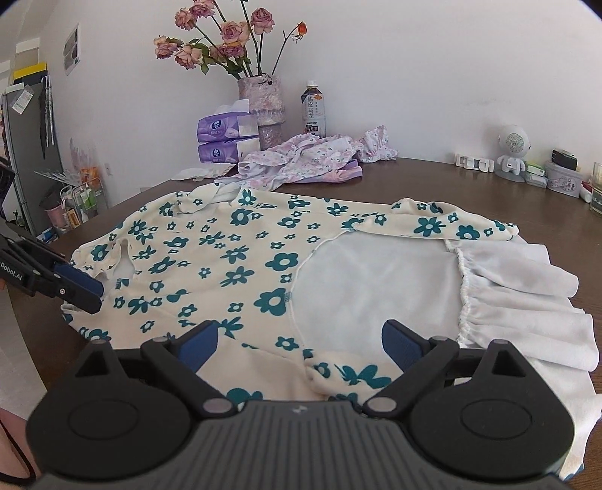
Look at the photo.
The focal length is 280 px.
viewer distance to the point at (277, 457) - 4 cm.
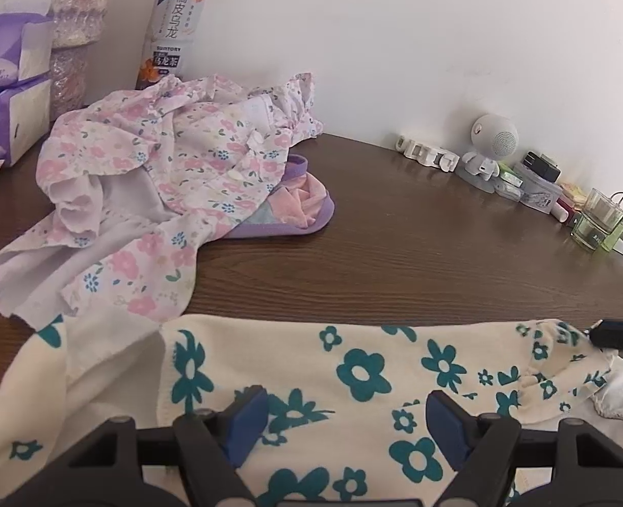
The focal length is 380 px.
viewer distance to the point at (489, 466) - 6 cm.
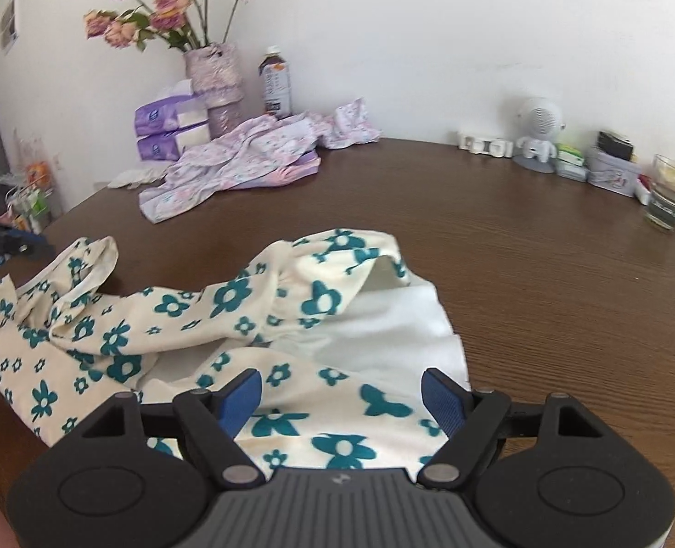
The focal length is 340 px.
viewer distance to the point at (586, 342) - 22 cm.
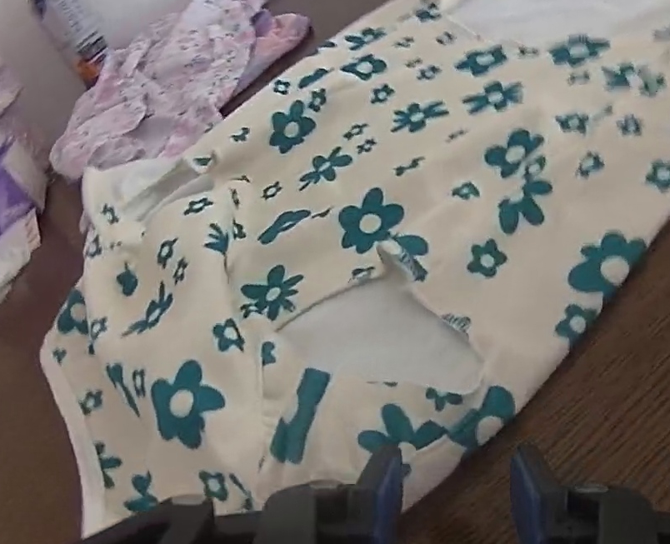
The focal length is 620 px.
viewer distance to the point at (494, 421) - 18 cm.
